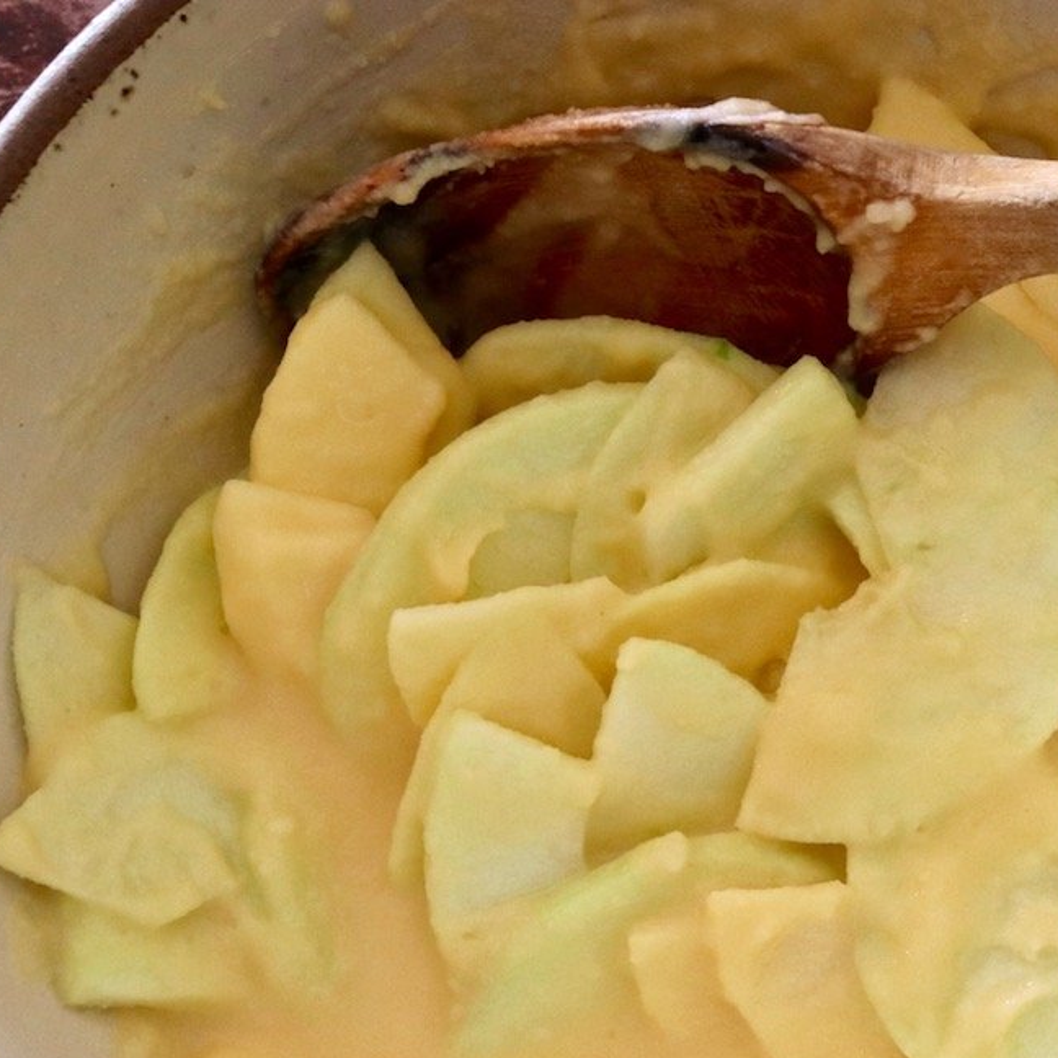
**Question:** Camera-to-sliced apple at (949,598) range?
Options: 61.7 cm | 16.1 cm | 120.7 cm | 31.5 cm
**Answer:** 31.5 cm

